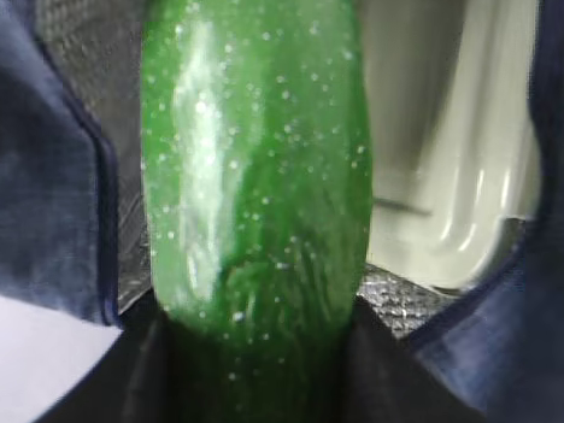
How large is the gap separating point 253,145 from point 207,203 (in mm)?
12

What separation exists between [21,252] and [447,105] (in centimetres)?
14.2

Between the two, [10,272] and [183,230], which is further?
[10,272]

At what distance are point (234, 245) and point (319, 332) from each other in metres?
0.021

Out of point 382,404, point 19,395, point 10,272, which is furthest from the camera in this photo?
point 19,395

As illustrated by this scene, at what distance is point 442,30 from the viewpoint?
0.199 metres

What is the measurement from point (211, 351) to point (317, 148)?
3.7cm

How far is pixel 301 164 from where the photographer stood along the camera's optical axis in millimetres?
92

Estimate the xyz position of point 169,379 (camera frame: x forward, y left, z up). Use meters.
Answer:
(0.098, 0.019, -0.028)

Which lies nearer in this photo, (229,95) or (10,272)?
(229,95)

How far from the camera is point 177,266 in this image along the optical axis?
9.7cm

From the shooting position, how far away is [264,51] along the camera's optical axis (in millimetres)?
90

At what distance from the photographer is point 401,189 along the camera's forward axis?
21.7 cm

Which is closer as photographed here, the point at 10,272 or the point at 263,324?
the point at 263,324

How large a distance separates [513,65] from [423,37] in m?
0.035

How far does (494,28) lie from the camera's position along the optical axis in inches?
7.31

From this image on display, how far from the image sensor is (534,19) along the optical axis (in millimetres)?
179

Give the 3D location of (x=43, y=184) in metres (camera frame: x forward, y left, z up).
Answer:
(0.163, 0.066, 0.007)

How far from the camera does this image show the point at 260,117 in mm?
90

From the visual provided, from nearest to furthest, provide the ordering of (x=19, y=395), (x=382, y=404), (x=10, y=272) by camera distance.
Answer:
(x=382, y=404)
(x=10, y=272)
(x=19, y=395)

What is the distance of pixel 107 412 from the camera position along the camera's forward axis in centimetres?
7.7

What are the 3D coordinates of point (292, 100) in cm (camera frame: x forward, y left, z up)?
(9.1, -0.2, 1.7)
